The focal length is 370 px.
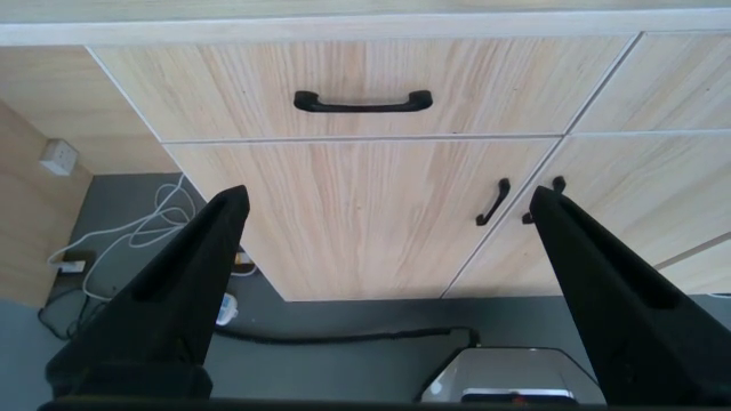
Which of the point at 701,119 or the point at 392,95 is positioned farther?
the point at 701,119

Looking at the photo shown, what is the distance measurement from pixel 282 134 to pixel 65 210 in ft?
3.52

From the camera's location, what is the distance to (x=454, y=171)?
0.49 metres

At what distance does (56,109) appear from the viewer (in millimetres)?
978

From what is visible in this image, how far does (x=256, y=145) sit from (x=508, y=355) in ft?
2.47

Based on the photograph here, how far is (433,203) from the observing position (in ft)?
1.84

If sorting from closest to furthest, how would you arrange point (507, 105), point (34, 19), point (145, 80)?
point (34, 19), point (145, 80), point (507, 105)

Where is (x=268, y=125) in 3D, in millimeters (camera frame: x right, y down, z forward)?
(-101, -89, 397)

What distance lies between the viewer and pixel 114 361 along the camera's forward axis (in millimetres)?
71

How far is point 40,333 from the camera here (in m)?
1.02

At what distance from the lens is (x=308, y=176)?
48.6 centimetres

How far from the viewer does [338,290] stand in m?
0.94

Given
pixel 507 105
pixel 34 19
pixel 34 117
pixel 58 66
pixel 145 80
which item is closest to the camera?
pixel 34 19

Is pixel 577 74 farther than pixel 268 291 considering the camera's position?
No

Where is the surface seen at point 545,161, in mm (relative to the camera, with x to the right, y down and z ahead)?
(219, -61, 472)

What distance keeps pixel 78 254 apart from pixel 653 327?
4.510 feet

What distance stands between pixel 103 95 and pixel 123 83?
0.76m

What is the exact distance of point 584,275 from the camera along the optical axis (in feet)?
0.33

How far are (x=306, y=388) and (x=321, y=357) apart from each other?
0.08m

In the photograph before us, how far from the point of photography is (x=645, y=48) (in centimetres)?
32.7

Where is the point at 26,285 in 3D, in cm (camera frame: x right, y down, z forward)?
(-89.6, 19.7, 101.1)

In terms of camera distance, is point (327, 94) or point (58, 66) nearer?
point (327, 94)

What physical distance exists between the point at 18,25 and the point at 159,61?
92mm
